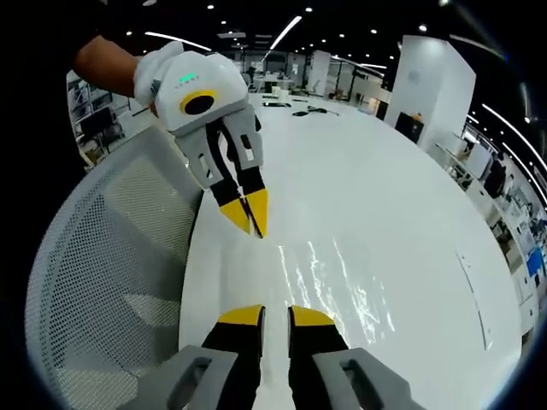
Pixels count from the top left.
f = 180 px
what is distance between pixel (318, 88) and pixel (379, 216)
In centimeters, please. 617.1cm.
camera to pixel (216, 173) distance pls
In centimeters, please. 17.2cm.
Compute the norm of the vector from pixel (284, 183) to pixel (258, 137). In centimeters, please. 21.1cm.
